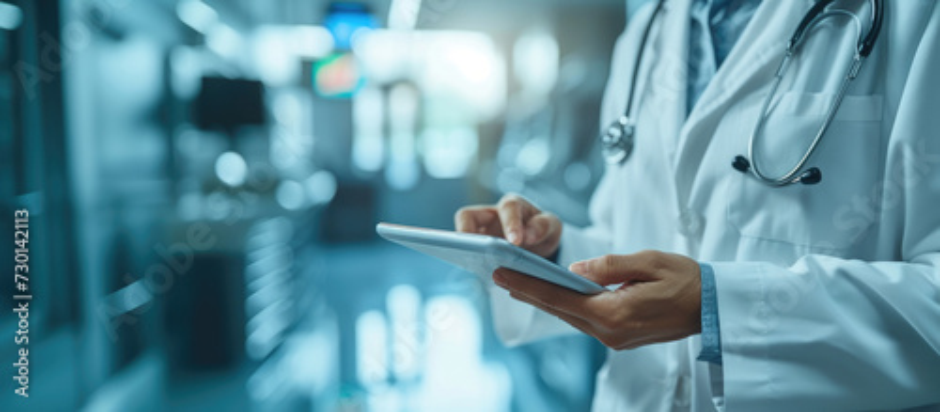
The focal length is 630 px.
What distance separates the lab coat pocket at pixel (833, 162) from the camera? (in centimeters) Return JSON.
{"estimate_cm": 59.0}
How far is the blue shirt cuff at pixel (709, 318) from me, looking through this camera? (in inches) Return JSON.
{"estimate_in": 22.1}
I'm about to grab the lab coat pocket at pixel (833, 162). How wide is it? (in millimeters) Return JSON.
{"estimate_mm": 147}
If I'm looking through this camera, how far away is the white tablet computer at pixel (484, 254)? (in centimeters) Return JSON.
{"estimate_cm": 52.6}
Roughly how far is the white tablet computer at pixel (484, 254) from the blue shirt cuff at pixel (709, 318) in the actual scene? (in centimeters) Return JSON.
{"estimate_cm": 21.3}
